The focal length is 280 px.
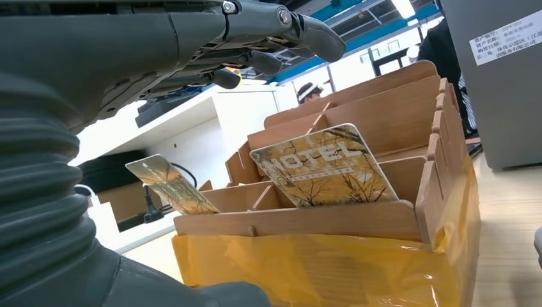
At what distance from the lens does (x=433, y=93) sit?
20.2 cm

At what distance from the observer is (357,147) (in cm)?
10.3

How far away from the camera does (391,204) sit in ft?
0.38
